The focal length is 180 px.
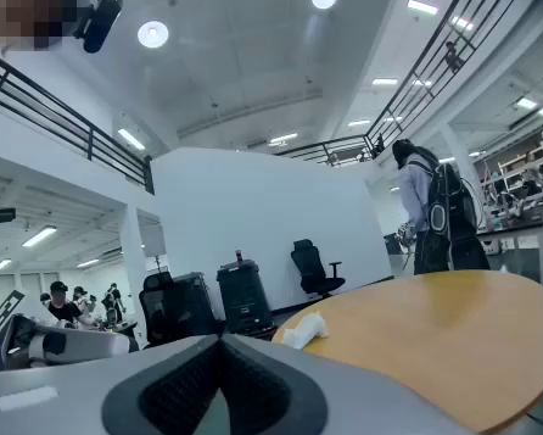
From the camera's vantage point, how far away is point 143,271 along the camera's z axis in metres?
1.96

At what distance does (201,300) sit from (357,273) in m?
2.45

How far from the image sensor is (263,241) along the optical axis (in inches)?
113.89

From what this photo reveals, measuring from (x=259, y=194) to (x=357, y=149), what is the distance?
3.66 m

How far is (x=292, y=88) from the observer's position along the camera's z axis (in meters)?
5.36

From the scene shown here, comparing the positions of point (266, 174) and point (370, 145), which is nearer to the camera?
point (266, 174)

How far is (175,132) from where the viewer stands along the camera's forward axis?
17.657ft

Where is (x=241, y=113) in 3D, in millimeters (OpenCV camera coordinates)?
(-832, -3396, 5707)

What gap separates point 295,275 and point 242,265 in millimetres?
972

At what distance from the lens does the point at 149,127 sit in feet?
13.27

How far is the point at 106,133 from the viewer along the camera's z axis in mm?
2233

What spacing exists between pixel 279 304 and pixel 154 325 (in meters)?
1.89

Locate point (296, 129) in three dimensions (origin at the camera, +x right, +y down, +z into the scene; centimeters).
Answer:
(107.0, -346.1, 728.1)

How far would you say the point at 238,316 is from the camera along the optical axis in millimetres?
2054

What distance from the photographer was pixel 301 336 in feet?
1.55

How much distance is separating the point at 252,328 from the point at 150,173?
3.42 meters

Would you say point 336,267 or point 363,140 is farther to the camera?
point 363,140

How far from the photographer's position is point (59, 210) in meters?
1.67

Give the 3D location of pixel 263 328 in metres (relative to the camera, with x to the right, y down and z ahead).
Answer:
(-0.046, 1.352, 2.024)

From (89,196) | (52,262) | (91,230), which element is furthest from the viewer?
(52,262)

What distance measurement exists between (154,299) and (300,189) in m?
2.67

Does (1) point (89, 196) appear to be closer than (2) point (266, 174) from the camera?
Yes

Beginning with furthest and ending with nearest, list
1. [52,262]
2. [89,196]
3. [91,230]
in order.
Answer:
[52,262] → [91,230] → [89,196]
